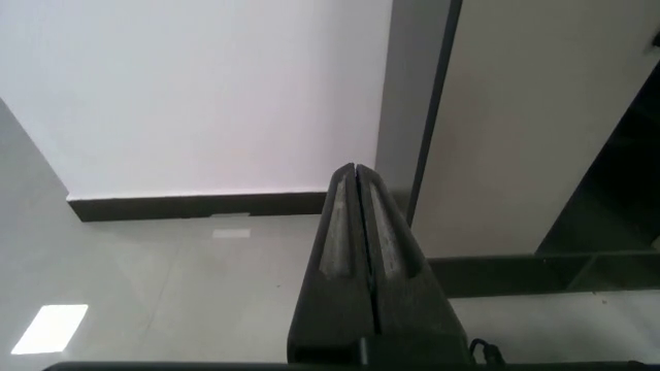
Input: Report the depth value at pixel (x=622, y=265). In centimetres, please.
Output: The depth is 63.1 cm.
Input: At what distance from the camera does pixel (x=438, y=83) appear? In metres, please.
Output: Approximately 0.334 m.
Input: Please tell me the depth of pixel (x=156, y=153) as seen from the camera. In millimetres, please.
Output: The depth is 667 mm.
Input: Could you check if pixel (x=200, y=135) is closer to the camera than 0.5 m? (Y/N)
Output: N
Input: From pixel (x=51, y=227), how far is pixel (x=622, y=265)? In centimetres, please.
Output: They're about 119.5 cm apart.
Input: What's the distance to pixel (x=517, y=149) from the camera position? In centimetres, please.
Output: Depth: 39.9 cm.
